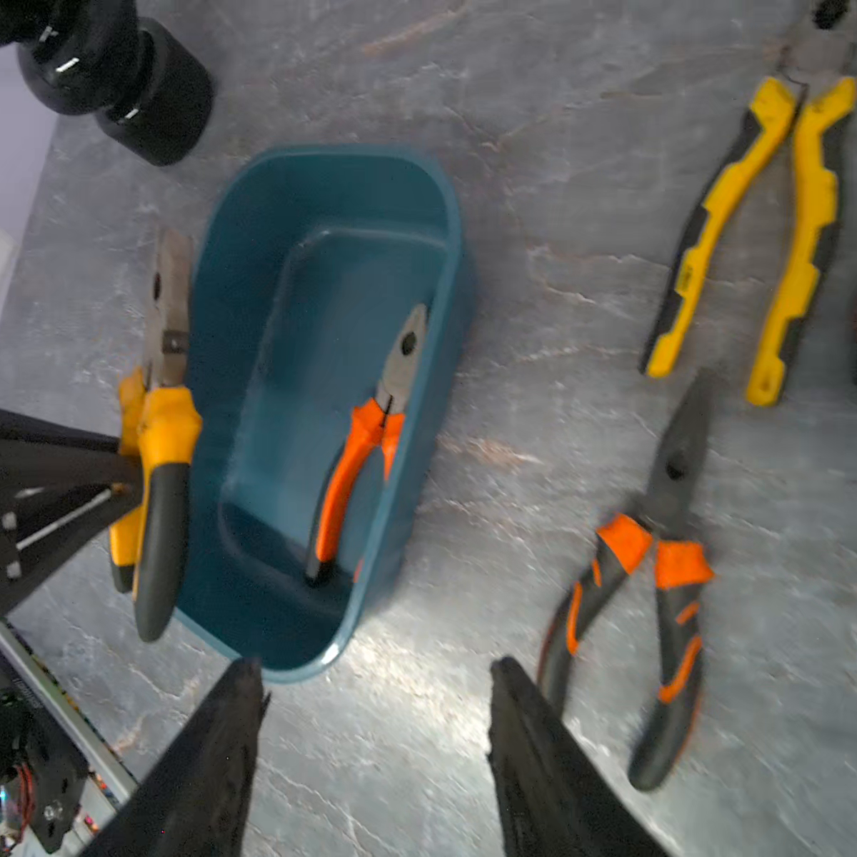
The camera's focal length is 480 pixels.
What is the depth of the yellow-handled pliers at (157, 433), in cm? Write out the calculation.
Real size ≈ 15.2 cm
Edges: (144, 640), (171, 230)
Size in the image = √((171 − 144)² + (640 − 230)²) = 411 px
Distance = focal length × real size ÷ size in the image = 480 × 15.2 ÷ 411 = 17.8 cm
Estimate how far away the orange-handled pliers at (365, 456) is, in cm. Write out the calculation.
Real size ≈ 15.7 cm
Edges: (321, 582), (420, 304)
Size in the image = √((420 − 321)² + (582 − 304)²) = 295 px
Distance = focal length × real size ÷ size in the image = 480 × 15.7 ÷ 295 = 25.5 cm
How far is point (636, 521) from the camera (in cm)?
21.0
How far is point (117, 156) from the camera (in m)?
0.463
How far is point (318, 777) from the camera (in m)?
0.278
